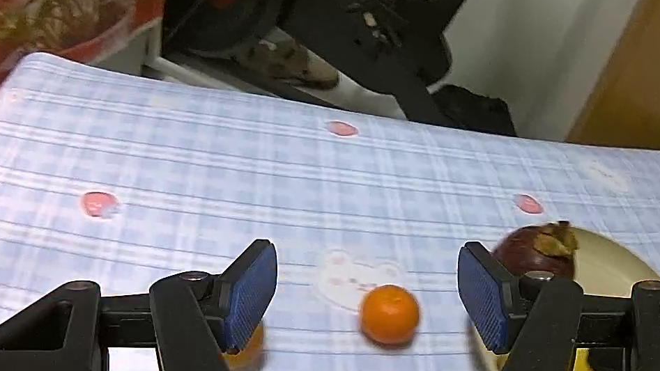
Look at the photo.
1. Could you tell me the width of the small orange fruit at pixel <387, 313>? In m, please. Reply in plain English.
Around 0.035 m across.
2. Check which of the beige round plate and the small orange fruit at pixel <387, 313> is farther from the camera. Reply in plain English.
Probably the beige round plate.
